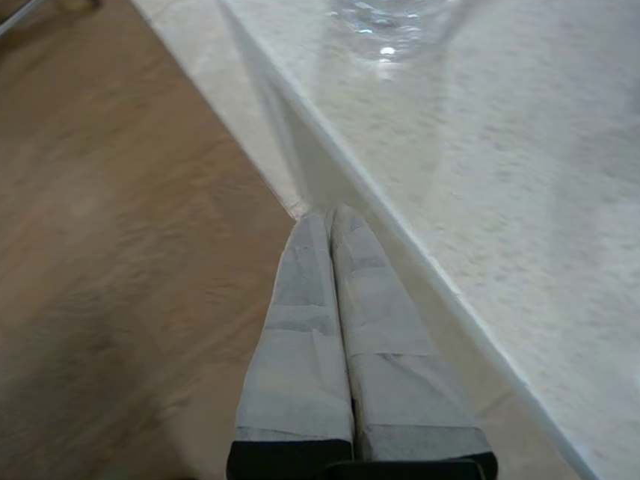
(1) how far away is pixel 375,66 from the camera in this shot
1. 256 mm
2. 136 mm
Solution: 1.
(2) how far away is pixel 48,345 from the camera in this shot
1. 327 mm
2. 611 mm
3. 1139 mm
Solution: 3.
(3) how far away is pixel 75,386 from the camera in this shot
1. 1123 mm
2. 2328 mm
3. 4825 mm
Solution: 1.
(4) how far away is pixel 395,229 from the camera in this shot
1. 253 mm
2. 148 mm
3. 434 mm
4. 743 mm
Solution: 1.
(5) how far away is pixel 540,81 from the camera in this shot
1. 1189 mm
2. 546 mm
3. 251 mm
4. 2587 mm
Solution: 3.
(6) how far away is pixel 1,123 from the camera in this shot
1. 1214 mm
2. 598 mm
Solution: 1.
